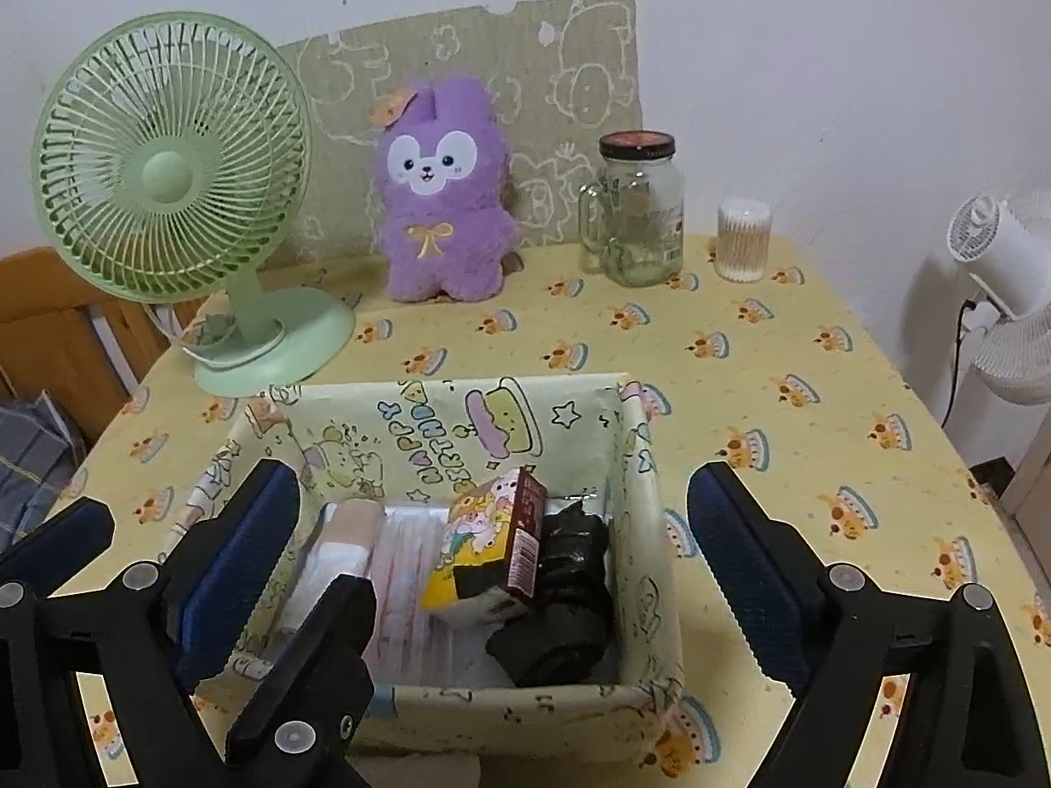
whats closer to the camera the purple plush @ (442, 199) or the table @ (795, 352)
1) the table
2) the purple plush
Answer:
1
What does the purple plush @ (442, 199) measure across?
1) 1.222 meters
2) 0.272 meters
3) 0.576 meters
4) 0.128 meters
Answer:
4
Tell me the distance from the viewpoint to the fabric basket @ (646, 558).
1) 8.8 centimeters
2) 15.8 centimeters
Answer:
2
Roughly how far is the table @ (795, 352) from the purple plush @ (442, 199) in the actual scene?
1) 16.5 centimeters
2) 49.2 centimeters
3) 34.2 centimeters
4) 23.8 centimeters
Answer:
3
